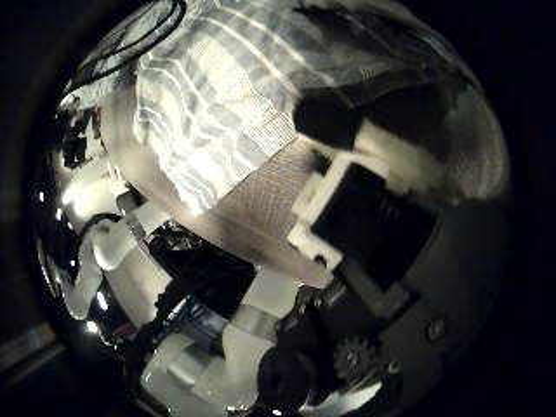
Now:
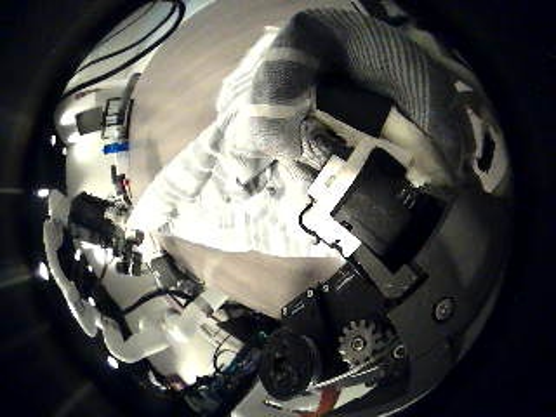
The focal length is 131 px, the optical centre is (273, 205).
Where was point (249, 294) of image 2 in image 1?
[154, 182]
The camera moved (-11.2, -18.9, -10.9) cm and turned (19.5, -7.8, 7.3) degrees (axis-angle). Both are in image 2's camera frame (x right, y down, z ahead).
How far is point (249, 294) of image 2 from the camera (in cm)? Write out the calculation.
Match in image 1: (154, 182)
Lens distortion: too large to triangulate
Depth ≈ 30.6 cm
